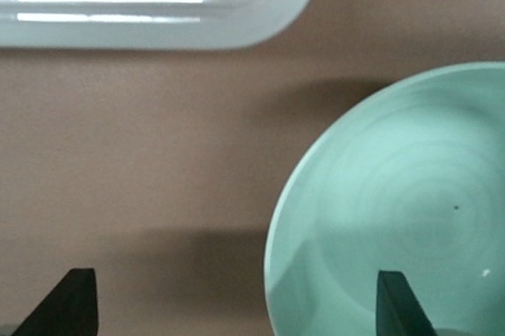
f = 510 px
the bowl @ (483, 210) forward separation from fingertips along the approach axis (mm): 21
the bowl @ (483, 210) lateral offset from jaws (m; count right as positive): 0.09
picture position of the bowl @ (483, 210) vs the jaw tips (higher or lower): higher
